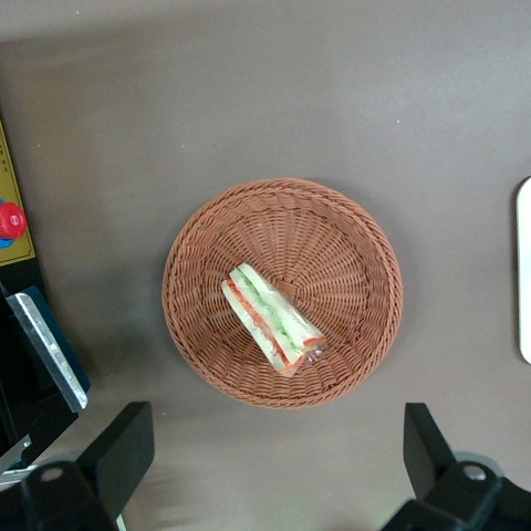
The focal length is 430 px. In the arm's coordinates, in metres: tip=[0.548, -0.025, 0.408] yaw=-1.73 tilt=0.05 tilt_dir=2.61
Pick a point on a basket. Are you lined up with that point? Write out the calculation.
Basket: at (309, 238)
Spot straight below the gripper: (308, 247)
Offset right in the picture ≈ 0.001 m
Offset up in the picture ≈ 0.011 m
Picture right, in the arm's axes = (cos(yaw), sin(yaw)) = (cos(-1.73), sin(-1.73)) = (-0.159, -0.987)
Picture up, in the arm's axes = (-sin(yaw), cos(yaw)) = (0.987, -0.159)
Move = offset right × picture right + offset up × picture up = 0.001 × (-0.159, -0.987) + 0.011 × (0.987, -0.159) = (0.011, -0.003) m
Target = tip + move = (0.548, -0.025) + (0.011, -0.003) = (0.559, -0.028) m
Distance to move = √(0.011² + (-0.003)²) = 0.011 m
Lined up (within 0.02 m)? 0.011 < 0.02, so yes
